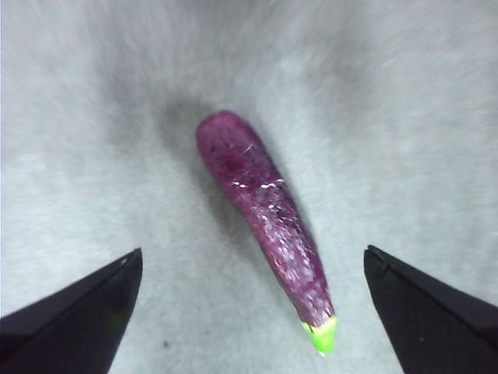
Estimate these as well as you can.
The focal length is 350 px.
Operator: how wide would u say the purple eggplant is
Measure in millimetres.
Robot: approx. 30 mm
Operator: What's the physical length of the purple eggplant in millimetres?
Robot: approx. 155 mm
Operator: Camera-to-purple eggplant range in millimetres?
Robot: approx. 207 mm
